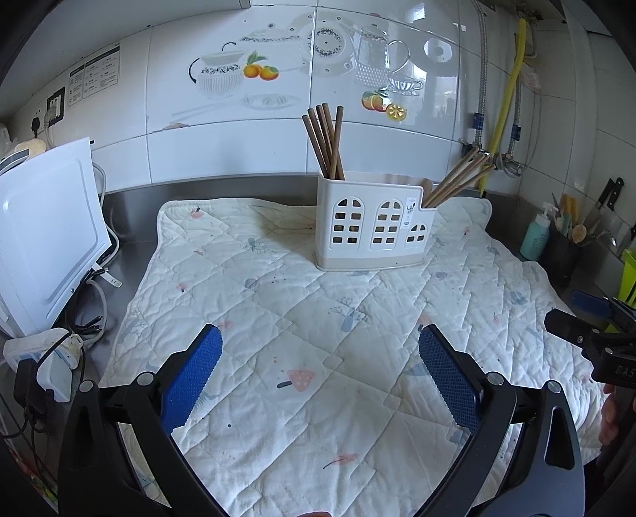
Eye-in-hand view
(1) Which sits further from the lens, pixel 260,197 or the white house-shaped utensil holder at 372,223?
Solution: pixel 260,197
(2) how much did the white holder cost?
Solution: can't tell from the photo
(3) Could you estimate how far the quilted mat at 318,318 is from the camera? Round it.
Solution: 29 cm
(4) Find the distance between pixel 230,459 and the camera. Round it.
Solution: 14 cm
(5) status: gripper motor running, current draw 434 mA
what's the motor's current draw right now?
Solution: 434 mA
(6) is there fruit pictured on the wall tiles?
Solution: yes, there are fruit pictures on the tiles.
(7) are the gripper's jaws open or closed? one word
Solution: open
